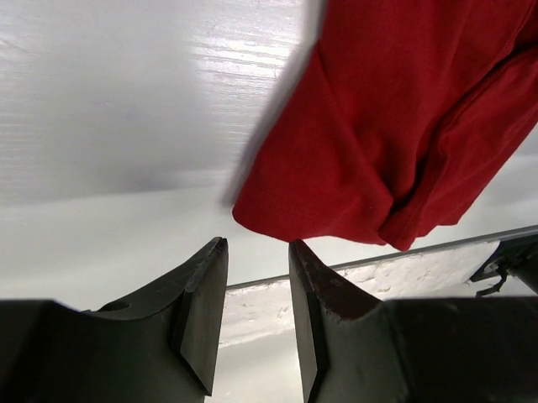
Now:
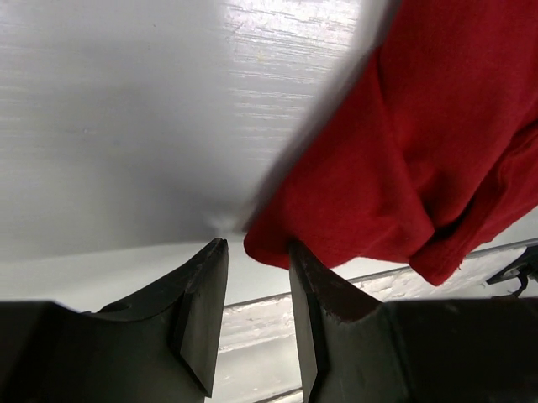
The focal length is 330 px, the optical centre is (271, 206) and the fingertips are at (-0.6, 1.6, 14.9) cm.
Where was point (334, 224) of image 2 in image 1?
[305, 191]
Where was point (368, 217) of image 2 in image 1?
[334, 184]
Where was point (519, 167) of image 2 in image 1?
[456, 143]
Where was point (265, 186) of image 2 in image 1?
[244, 155]
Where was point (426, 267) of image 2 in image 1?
[391, 234]
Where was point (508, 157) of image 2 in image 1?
[444, 132]
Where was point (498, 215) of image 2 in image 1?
[446, 185]
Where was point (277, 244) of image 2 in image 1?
[259, 208]
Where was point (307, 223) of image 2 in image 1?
[282, 188]
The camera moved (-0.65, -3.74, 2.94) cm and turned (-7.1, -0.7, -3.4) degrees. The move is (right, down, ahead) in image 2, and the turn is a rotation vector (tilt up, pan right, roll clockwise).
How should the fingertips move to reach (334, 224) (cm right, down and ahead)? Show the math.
Match in image 1: (305, 191)
Lens distortion: small
Corrected for the turn = (305, 191) rotated by (7.1, 0.7, 3.4) degrees = (312, 152)
Disparity in y = 152 - 224 = -72 px
Pixels from centre = 152 - 206 = -54 px
Depth = (focal length * move down - pixels from centre * move ahead) / disparity = (330 * (-3.74) - (-54) * 2.94) / (-72) = (-1234.2 - (-158.76)) / (-72) = -1075.44 / (-72) = 14.9 cm
Right of the camera = (x - centre x) * depth / focal length = (334 - 271) * 14.9 / 330 = 2.8 cm
Down from the camera = (y - centre y) * depth / focal length = (224 - 206) * 14.9 / 330 = 0.8 cm
Offset = (right, down, depth) - fingertips = (2.8, 0.8, 14.9) - (-0.6, 1.6, 14.9) = (3.4, -0.8, 0.0) cm
Between the fingers? maybe
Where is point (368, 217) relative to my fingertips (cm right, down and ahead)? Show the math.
Match in image 1: (334, 184)
Lens distortion: small
Corrected for the turn = (334, 184) rotated by (7.1, 0.7, 3.4) degrees = (342, 146)
Disparity in y = 146 - 217 = -71 px
Pixels from centre = 146 - 206 = -60 px
Depth = (focal length * move down - pixels from centre * move ahead) / disparity = (330 * (-3.74) - (-60) * 2.94) / (-71) = (-1234.2 - (-176.4)) / (-71) = -1057.8 / (-71) = 14.9 cm
Right of the camera = (x - centre x) * depth / focal length = (368 - 271) * 14.9 / 330 = 4.4 cm
Down from the camera = (y - centre y) * depth / focal length = (217 - 206) * 14.9 / 330 = 0.5 cm
Offset = (right, down, depth) - fingertips = (4.4, 0.5, 14.9) - (-0.6, 1.6, 14.9) = (5.0, -1.1, 0.0) cm
Between the fingers? maybe
